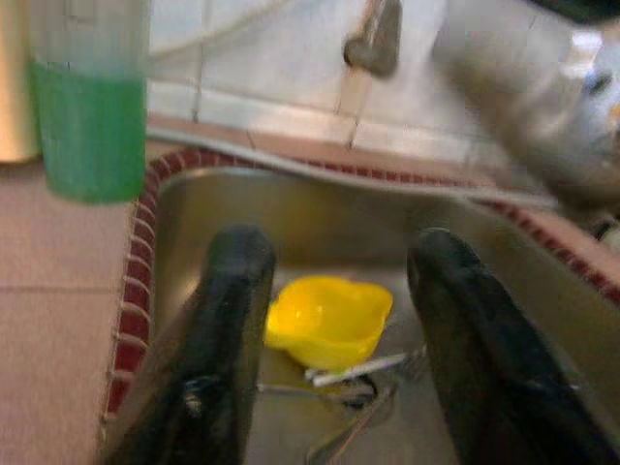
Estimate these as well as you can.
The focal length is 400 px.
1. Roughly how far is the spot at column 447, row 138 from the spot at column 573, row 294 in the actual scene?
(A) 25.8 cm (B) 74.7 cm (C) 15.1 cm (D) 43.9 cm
A
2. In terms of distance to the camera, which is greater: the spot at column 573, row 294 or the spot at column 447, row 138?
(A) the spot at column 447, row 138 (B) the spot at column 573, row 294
A
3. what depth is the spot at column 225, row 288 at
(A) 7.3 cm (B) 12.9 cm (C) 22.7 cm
A
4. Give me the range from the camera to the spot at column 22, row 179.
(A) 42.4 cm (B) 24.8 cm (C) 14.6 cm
B
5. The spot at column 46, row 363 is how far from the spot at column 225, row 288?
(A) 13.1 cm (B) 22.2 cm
A
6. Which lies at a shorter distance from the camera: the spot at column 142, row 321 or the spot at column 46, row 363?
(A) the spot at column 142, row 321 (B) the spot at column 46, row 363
B
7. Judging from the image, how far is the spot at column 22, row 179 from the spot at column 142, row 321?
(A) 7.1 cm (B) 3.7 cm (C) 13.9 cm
C
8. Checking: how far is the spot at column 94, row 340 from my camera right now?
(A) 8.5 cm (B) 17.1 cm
B
